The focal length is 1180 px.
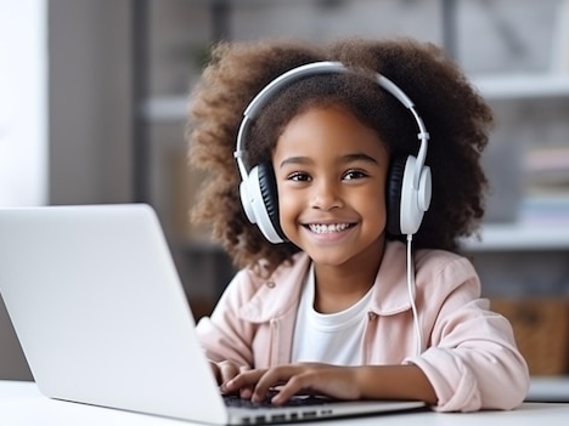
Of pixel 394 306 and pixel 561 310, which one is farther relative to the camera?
pixel 561 310

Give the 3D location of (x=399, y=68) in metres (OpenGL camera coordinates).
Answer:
(0.13, 0.16, -1.33)

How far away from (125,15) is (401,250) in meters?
1.93

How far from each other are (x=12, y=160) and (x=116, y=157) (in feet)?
1.24

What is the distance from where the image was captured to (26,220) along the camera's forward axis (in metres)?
1.06

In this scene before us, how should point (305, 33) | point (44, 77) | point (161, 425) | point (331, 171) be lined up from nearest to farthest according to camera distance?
point (161, 425) → point (331, 171) → point (44, 77) → point (305, 33)

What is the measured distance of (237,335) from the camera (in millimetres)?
1421

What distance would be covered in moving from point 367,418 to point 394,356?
0.27m

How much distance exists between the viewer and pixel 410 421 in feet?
3.32

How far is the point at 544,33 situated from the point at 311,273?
197 centimetres

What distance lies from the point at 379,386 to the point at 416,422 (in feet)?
0.30

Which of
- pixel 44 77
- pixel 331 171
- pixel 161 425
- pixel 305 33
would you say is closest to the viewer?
pixel 161 425

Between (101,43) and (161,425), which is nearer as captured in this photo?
(161,425)

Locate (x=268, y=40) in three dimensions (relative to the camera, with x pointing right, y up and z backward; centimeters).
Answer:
(-2, 21, -146)

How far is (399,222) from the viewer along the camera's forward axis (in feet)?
4.13

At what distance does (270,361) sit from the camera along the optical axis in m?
1.39

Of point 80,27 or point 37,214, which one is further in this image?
point 80,27

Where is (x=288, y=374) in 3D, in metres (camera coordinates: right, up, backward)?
(0.00, -0.15, -1.08)

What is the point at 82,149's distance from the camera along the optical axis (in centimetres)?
295

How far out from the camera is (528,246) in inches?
116

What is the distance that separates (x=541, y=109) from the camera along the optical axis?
10.4 ft

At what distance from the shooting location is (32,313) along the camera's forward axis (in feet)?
3.76

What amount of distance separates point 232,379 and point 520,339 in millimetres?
1830
